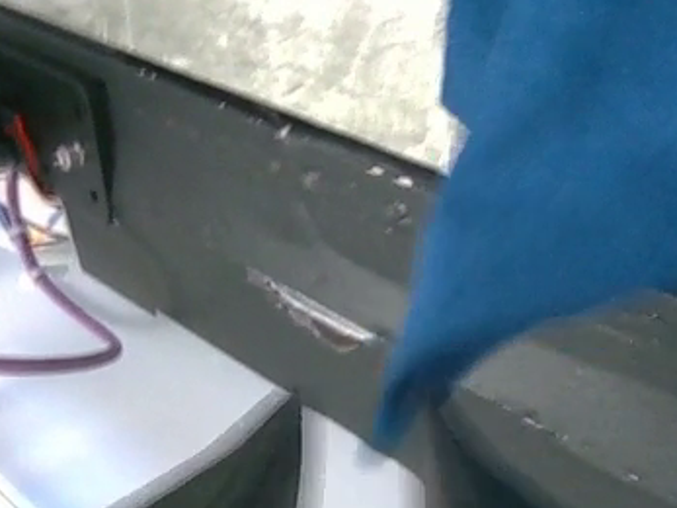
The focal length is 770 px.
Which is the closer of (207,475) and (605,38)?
(207,475)

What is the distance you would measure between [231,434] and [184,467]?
7.2 cm

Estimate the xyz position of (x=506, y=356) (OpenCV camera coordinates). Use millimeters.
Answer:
(52, 32, 234)

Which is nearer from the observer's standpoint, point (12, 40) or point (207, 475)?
point (207, 475)

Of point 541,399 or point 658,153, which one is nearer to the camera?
point 658,153

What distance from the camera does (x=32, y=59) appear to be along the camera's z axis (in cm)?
35.5

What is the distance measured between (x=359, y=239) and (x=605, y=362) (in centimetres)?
9.1

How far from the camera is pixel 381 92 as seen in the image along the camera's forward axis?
23.1 cm

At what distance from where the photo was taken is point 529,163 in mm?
179

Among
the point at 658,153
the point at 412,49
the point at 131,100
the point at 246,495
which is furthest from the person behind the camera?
the point at 131,100

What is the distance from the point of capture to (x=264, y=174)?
0.923ft

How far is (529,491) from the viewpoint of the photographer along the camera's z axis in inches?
3.59

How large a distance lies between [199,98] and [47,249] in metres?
0.196

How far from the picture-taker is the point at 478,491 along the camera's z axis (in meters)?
0.090

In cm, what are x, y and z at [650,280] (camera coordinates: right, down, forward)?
(7.5, 0.6, 17.9)

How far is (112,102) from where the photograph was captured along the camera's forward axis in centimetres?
33.5

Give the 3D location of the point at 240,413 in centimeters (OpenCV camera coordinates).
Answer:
(-4.7, 7.7, 36.9)

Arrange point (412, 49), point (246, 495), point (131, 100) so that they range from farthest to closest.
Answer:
point (131, 100), point (412, 49), point (246, 495)

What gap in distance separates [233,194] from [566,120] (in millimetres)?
155

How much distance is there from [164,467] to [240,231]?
0.224 meters

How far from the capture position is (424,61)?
0.707 ft

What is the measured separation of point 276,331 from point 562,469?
130 millimetres

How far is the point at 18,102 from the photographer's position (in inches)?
14.79
